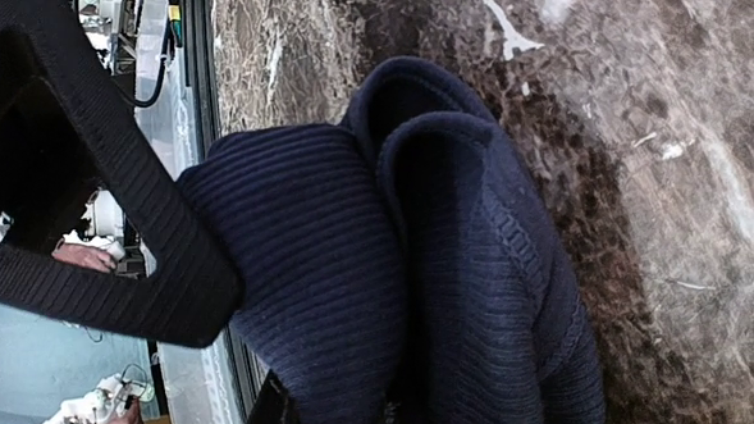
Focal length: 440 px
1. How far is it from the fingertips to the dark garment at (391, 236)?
approx. 44 millimetres
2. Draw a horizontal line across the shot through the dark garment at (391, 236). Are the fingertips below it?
yes
